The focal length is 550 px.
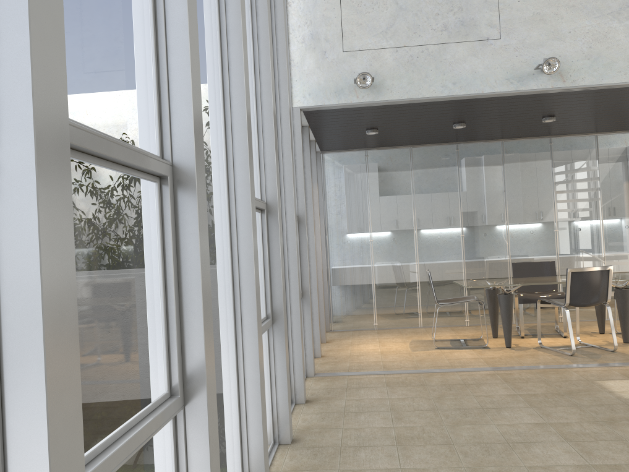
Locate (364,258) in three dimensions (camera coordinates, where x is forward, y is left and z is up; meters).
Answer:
(8.15, -0.74, -0.33)

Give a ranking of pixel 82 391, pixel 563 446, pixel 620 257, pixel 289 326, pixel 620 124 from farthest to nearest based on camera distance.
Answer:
pixel 620 257, pixel 620 124, pixel 289 326, pixel 563 446, pixel 82 391

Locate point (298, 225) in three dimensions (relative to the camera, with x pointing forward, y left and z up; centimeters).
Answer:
(548, 16, 11)

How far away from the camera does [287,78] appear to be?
4.59 meters

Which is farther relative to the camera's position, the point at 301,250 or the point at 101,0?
the point at 301,250

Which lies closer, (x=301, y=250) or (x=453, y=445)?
(x=453, y=445)

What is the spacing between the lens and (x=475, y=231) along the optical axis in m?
8.03

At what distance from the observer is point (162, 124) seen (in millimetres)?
1838

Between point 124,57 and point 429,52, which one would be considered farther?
point 429,52

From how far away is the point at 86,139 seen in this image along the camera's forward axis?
1268 mm

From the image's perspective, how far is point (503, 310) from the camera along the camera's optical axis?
6327 millimetres

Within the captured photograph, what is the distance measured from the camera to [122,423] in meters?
1.45

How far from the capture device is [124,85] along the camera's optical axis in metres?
1.58

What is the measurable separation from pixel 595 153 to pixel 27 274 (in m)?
8.45

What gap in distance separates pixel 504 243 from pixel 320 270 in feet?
9.29

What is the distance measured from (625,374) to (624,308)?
1539 millimetres

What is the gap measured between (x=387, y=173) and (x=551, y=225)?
8.12ft

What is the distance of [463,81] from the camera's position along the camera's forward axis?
211 inches

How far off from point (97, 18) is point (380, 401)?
12.4ft

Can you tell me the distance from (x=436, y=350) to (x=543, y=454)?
125 inches

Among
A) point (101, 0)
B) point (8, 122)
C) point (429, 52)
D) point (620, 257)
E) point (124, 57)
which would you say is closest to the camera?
point (8, 122)

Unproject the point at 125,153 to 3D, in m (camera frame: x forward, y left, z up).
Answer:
(1.47, 0.51, 0.22)

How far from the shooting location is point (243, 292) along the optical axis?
9.00 ft
